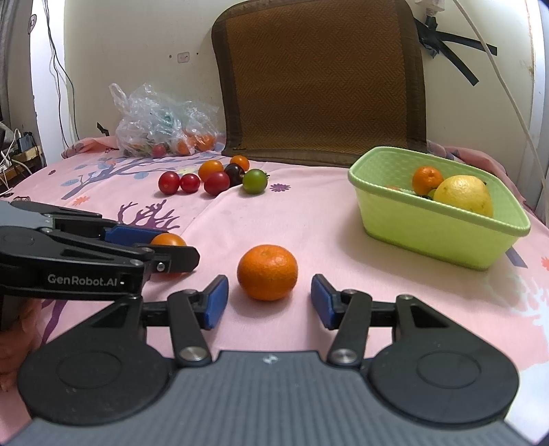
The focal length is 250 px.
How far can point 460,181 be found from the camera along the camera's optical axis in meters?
0.174

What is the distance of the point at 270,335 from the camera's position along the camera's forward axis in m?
0.136

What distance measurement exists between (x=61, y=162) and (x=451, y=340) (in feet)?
2.826

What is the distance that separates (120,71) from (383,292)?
764mm

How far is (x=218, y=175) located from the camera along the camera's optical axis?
291mm

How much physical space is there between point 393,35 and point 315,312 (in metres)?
0.436

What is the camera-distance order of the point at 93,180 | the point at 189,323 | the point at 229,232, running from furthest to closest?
the point at 93,180, the point at 229,232, the point at 189,323

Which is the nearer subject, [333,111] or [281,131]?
[333,111]

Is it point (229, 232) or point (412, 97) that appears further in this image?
point (412, 97)

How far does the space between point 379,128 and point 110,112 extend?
2.367 feet

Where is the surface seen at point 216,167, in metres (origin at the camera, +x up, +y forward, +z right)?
(0.067, 0.323, -0.068)

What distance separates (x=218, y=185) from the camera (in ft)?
0.948

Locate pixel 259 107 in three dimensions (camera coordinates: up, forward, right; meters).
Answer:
(0.217, 0.462, -0.017)

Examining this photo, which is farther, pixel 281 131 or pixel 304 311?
pixel 281 131

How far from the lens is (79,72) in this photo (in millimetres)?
570

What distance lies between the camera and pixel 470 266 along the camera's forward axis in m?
0.161

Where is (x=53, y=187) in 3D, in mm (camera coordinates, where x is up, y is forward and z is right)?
(65, 377, -435)

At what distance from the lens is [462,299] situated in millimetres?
138

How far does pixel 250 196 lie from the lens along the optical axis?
11.48 inches

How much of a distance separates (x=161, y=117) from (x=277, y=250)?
1.536ft

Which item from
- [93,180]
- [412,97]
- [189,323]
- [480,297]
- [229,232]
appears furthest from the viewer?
[93,180]

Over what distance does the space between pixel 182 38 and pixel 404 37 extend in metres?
0.454

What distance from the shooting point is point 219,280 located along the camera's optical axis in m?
0.130
